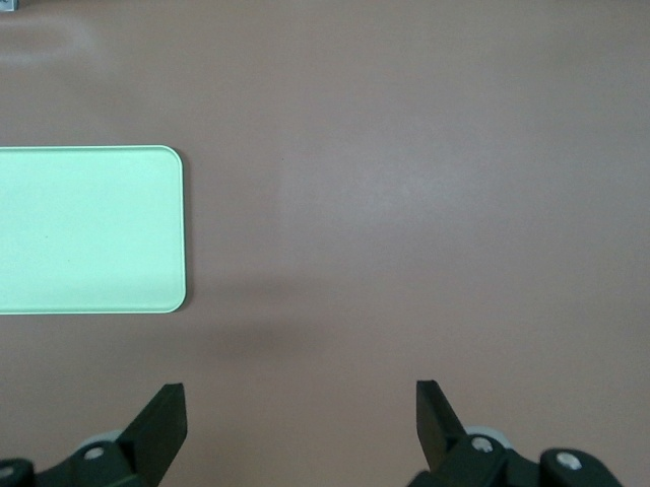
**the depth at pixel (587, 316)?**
63.8 centimeters

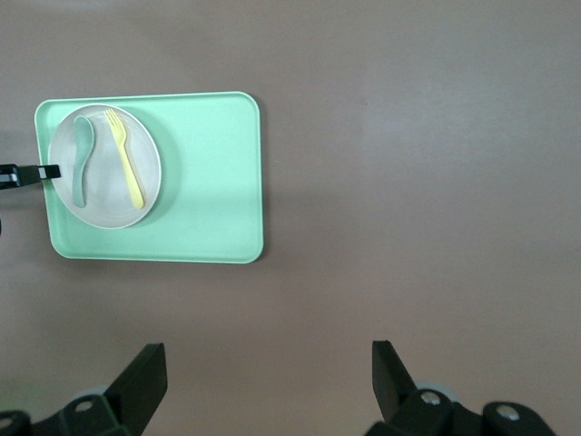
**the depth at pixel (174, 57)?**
53.8 centimeters

